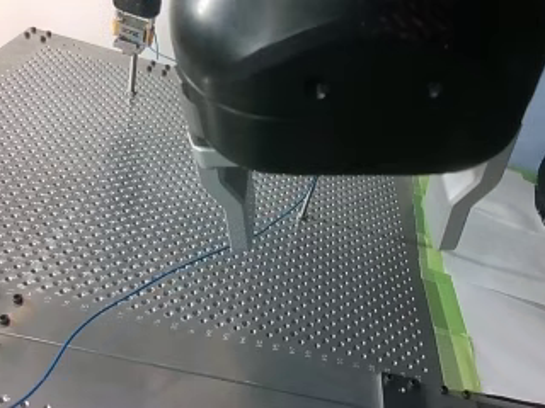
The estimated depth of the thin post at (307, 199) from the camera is 79.8 cm.
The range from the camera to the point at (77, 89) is 94.9 cm.
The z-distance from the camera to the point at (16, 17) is 141.9 cm.
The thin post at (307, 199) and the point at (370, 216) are 13.2 cm apart.
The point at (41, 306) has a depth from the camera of 57.5 cm.
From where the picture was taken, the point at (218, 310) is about 62.8 cm away.
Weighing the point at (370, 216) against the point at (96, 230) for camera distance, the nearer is the point at (96, 230).
